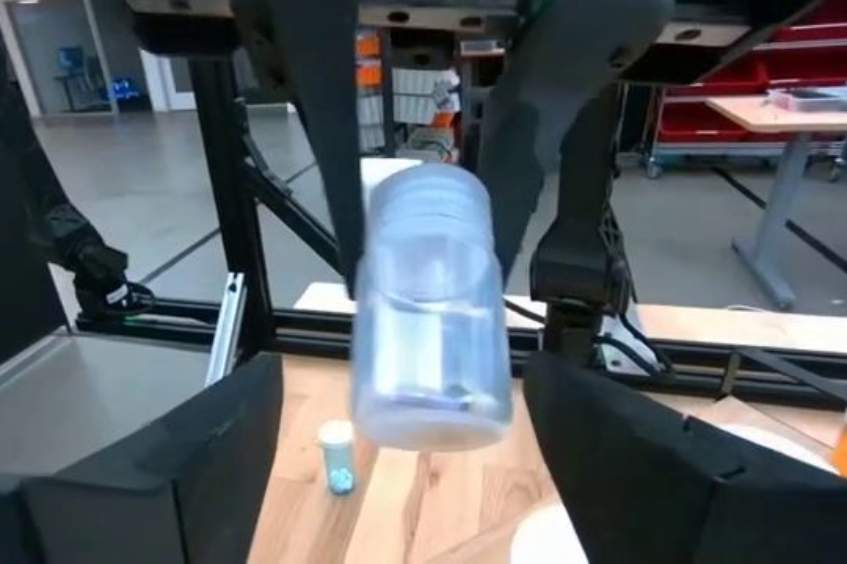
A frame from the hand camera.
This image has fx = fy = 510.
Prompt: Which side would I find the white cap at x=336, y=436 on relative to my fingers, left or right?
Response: Looks like left.

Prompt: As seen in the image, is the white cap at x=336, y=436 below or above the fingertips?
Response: The white cap at x=336, y=436 appears below the fingertips in the image.

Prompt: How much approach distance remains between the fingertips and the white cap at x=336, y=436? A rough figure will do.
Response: 24 cm from the fingertips.

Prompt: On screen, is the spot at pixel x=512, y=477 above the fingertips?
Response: No.

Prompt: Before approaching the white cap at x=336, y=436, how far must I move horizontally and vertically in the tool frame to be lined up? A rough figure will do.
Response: It's 2 cm left and 20 cm down.

